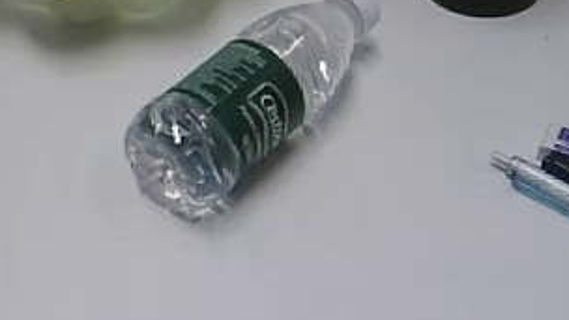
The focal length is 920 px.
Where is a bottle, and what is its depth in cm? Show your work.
Pixel: (270, 83)
Edge pixels: (217, 52), (293, 130)
Size in the image = sqrt((293 - 217)^2 + (130 - 52)^2) = 109 px
True size ≈ 5.5 cm
Depth = focal length * true size / size in the image = 920 * 5.5 / 109 = 46.4 cm
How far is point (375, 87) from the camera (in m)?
0.535
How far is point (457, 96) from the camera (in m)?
0.529
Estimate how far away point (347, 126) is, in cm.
51.3
